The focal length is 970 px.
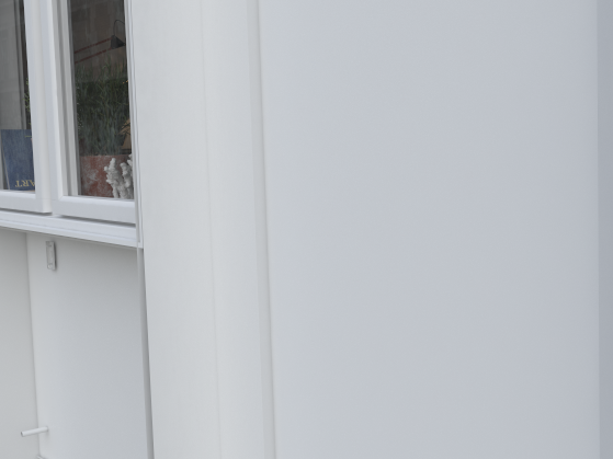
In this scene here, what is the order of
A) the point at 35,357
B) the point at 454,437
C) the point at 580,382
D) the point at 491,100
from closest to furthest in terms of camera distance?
the point at 580,382, the point at 491,100, the point at 454,437, the point at 35,357

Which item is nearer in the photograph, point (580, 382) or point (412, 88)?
point (580, 382)

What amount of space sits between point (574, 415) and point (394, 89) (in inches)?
22.7

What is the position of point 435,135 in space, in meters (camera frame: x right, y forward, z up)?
(0.20, 1.46, 0.14)

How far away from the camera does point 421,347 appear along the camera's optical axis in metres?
1.53

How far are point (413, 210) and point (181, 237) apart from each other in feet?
1.94

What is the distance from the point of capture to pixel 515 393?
4.51 feet

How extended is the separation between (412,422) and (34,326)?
5.31ft

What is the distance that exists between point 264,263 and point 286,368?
0.20 meters

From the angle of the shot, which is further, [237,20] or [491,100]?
[237,20]

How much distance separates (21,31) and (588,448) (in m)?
1.77

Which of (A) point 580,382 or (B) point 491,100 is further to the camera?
(B) point 491,100

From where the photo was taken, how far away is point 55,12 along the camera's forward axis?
88.9 inches

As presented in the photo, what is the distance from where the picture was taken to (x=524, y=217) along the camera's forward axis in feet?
4.37

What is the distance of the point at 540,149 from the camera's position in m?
1.30

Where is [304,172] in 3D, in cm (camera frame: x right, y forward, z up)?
(0, 175, 10)

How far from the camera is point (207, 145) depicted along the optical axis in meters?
1.96

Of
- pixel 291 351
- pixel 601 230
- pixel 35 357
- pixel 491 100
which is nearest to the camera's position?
pixel 601 230

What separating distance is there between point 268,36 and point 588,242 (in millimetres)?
801

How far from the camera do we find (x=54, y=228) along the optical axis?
2285 millimetres

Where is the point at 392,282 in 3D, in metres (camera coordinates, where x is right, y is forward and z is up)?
(0.14, 1.58, -0.09)

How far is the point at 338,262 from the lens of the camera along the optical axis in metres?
1.69

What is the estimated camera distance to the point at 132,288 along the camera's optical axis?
7.70 feet
